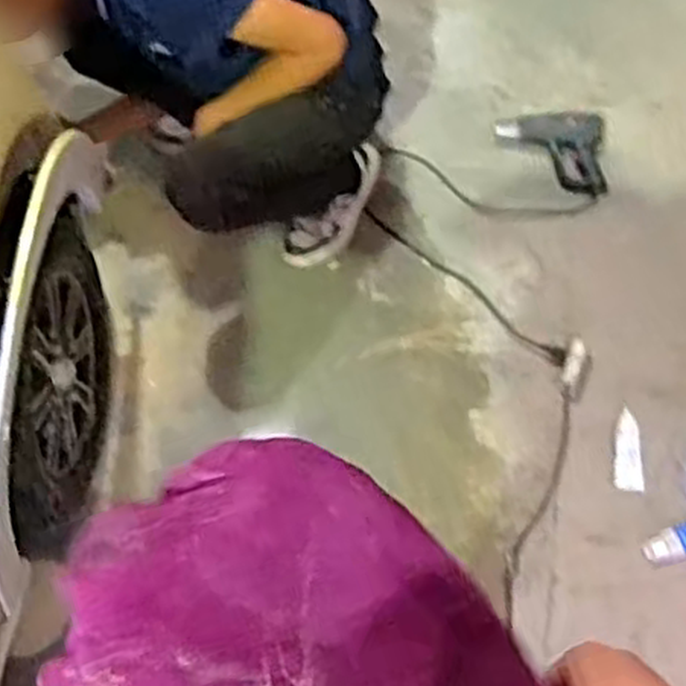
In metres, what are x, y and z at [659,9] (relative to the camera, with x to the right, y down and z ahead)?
(0.717, -0.754, 2.032)

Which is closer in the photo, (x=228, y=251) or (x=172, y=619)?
(x=172, y=619)

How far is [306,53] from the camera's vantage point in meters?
1.420

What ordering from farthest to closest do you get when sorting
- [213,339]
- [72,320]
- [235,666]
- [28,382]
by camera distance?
[213,339] > [72,320] > [28,382] > [235,666]

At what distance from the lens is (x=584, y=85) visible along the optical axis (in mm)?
1928

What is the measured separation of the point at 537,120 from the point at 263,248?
0.633 m

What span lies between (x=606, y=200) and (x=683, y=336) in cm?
34.9

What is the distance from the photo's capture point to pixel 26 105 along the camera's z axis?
115.4 cm

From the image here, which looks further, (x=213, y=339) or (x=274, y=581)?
(x=213, y=339)

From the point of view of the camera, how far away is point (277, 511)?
507mm

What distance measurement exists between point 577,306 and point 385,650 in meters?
1.260

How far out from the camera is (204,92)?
57.78 inches

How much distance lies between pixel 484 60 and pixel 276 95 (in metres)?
0.740

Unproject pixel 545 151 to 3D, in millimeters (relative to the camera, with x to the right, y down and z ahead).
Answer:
(414, -391, 1827)

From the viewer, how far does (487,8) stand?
2100mm

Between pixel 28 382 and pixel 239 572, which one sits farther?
pixel 28 382

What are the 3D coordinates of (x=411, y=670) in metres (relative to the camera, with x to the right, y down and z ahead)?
(0.039, 0.187, 0.500)

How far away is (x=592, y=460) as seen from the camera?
1.522 m

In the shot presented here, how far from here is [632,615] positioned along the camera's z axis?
1386mm

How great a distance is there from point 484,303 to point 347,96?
18.22 inches

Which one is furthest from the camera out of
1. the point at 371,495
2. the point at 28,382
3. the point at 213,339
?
the point at 213,339

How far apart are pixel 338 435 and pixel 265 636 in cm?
111.6

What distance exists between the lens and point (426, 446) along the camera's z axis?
5.153 ft
